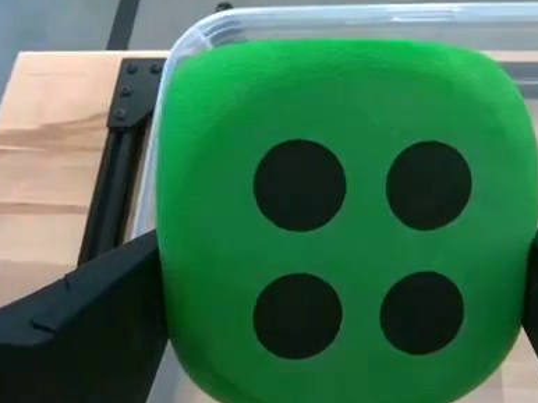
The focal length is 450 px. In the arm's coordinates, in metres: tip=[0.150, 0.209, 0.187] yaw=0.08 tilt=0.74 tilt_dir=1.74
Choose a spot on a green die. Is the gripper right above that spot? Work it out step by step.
Green die: pixel (343, 218)
Where the gripper would land: (346, 237)
Error right in the image ≈ 0.000 m
Error up in the image ≈ -0.003 m
Image right, in the arm's axes = (cos(yaw), sin(yaw)) = (cos(0.08), sin(0.08)) = (0.997, 0.080)
Image up, in the arm's axes = (-sin(yaw), cos(yaw)) = (-0.080, 0.997)
Move = error right × image right + error up × image up = 0.000 × (0.997, 0.080) + (-0.003) × (-0.080, 0.997) = (0.000, -0.003) m
New position = tip + move = (0.150, 0.209) + (0.000, -0.003) = (0.150, 0.206) m
Distance to move = √(0.000² + (-0.003)²) = 0.003 m
Lined up (within 0.02 m)? 0.003 < 0.02, so yes
